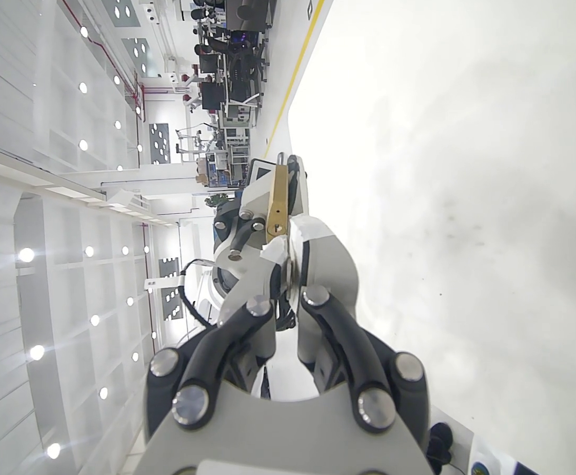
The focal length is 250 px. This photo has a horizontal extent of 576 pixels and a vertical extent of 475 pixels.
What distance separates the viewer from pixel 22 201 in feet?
9.927

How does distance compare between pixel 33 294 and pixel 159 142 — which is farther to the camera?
pixel 159 142

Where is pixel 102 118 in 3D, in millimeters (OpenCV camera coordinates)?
(-3624, -2353, 4653)

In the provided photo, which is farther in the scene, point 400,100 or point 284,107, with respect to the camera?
point 284,107

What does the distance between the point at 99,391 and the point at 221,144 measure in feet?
17.335

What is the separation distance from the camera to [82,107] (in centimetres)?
418.1

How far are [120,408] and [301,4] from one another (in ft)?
22.605

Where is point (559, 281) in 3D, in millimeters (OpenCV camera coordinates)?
(179, 29, 159)

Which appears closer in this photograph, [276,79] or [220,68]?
[276,79]

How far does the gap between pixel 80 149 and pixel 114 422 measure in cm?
496.5

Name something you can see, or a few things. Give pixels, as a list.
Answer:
- keyhole (277, 229)
- lock (279, 195)
- key (291, 279)

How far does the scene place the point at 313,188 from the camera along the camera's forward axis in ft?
1.899

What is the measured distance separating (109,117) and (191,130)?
1.716m

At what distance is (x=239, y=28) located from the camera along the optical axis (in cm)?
343.7

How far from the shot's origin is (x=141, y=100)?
19.246 feet

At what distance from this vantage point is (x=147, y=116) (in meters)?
5.951

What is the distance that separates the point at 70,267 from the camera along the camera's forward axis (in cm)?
375.0

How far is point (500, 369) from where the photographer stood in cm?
20.6
